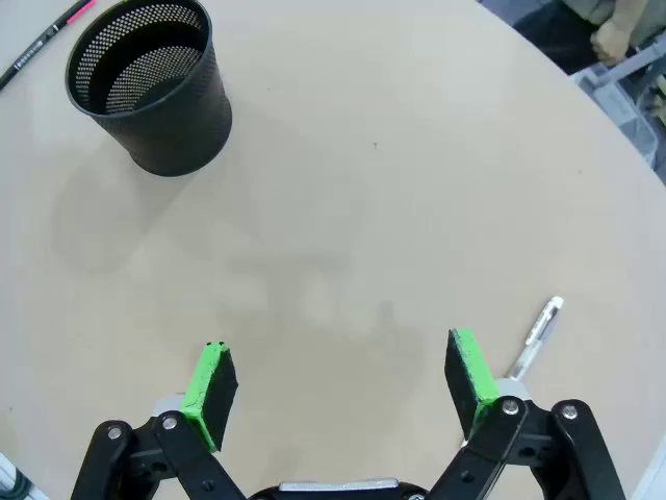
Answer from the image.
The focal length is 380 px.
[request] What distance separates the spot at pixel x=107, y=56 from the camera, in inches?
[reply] 6.8
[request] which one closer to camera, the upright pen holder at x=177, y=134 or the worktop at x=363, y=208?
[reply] upright pen holder
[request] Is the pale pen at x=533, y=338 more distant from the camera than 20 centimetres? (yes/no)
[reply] Yes
